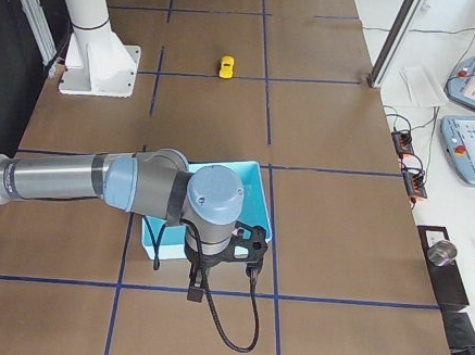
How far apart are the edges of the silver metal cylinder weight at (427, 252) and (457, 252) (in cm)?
8.1
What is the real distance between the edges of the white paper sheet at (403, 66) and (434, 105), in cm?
22.0
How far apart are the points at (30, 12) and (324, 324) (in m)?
1.254
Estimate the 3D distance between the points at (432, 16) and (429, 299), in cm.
145.7
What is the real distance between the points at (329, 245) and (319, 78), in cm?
66.8
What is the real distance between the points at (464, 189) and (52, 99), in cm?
141.5
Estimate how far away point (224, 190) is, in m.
0.523
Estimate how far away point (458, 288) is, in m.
1.058
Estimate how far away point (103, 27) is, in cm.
130.0
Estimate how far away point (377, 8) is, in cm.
189.9
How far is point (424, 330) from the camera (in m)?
0.960
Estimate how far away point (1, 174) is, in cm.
71.2
